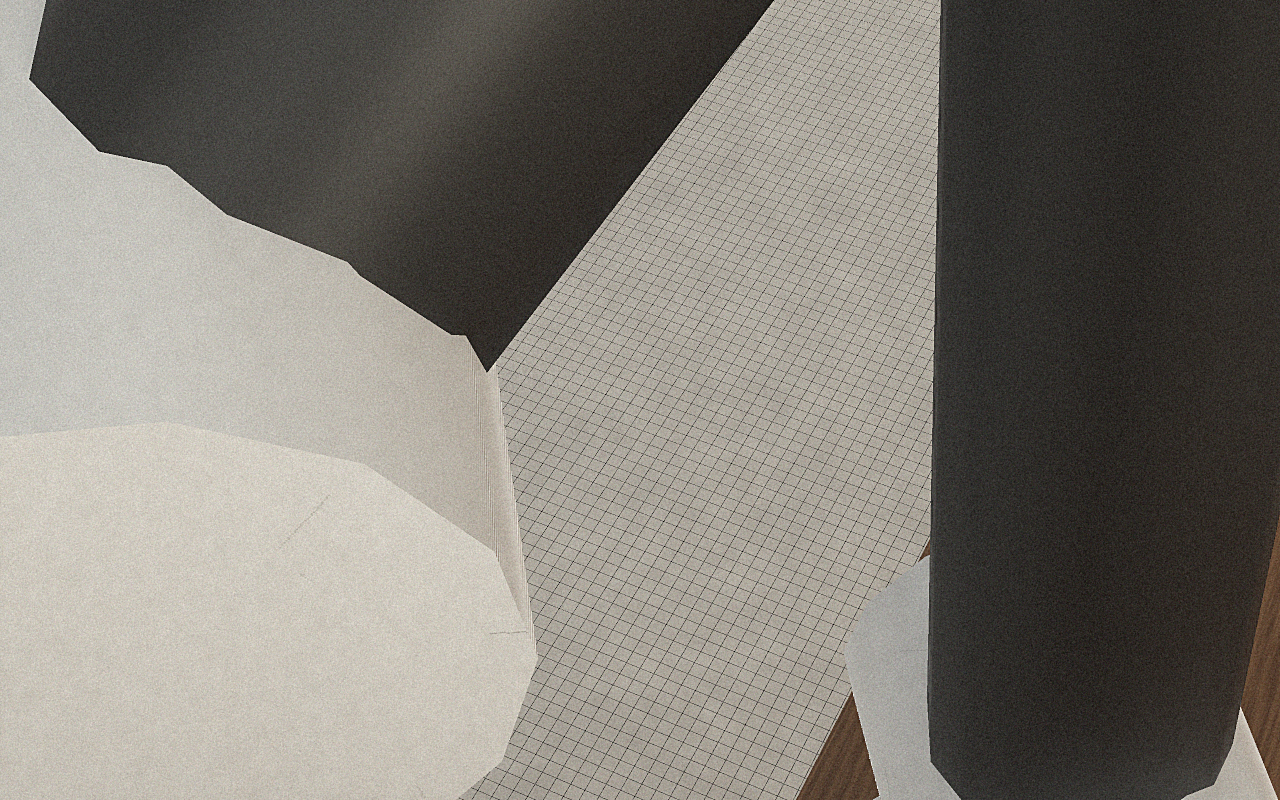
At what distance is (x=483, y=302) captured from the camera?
27.1 cm

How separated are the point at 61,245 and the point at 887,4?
1.85m

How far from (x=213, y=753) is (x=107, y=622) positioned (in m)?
0.03

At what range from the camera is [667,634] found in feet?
5.06

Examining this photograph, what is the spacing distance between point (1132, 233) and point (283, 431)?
0.619ft

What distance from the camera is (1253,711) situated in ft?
2.38

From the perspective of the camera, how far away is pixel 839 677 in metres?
1.52

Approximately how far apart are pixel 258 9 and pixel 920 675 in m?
0.35

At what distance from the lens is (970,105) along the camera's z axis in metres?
0.38

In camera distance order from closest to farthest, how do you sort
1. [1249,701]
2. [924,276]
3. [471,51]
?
[471,51]
[1249,701]
[924,276]

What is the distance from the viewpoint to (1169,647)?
464 mm

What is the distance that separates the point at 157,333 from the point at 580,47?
0.196 feet

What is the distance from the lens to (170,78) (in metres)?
0.25

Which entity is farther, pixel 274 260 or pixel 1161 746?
pixel 1161 746

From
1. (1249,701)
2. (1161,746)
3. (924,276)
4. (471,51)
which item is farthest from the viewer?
(924,276)

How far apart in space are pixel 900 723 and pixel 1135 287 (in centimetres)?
20.6

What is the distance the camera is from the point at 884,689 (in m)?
0.57

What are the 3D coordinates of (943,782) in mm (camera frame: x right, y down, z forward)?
(75, 94, 542)

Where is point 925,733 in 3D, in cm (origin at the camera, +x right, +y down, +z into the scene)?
(7.2, 8.4, 55.3)

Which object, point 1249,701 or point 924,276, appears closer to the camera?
point 1249,701

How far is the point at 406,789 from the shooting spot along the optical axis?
0.28 metres

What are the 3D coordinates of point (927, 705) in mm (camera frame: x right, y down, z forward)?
(72, 77, 555)

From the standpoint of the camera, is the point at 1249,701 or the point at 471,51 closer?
the point at 471,51
